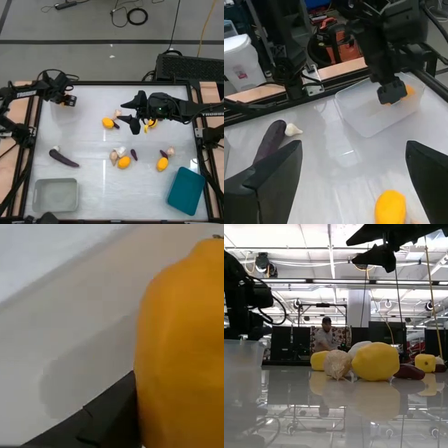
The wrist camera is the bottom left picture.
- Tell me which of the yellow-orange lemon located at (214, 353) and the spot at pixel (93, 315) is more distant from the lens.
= spot at pixel (93, 315)
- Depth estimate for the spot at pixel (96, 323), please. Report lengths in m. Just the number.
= 0.132
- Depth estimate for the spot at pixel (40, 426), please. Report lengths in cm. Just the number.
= 14.1
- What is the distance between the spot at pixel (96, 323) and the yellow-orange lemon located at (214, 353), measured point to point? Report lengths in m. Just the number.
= 0.071
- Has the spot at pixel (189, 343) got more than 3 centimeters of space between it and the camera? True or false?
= true
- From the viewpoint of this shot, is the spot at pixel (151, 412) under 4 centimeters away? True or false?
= false
